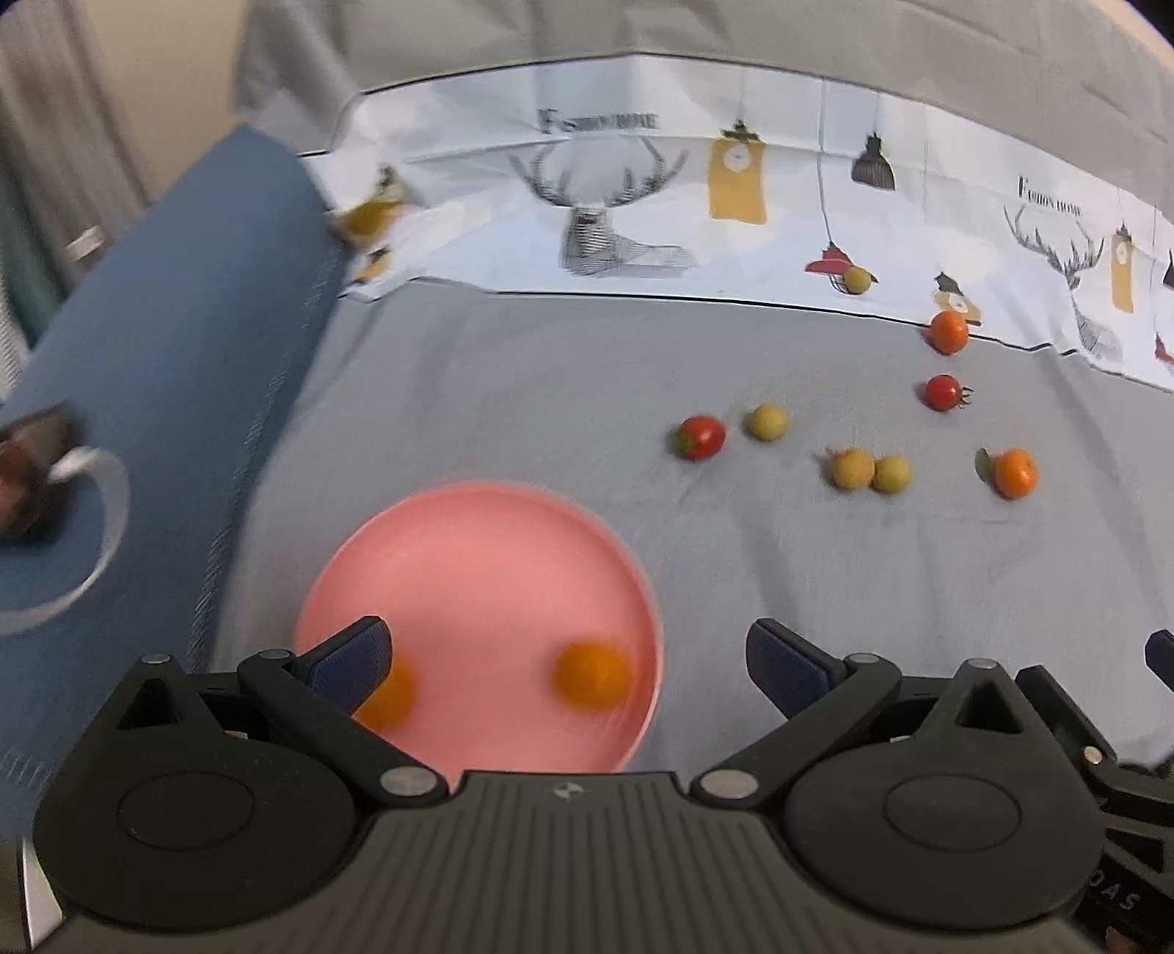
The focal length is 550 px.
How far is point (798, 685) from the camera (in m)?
0.106
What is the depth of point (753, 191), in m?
0.498
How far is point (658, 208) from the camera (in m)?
0.501
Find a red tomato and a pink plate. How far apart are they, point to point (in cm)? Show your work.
Red tomato: at (699, 437), depth ≈ 35.3 cm
Pink plate: at (478, 558), depth ≈ 31.7 cm
Gap across the image ≈ 15.9 cm
Depth gap = 35.3 - 31.7 = 3.6 cm
Straight-line distance = √(gap across the image² + depth gap²) = √(15.9² + 3.6²) = 16.3 cm
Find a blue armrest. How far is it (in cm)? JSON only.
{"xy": [162, 353], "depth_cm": 26.0}
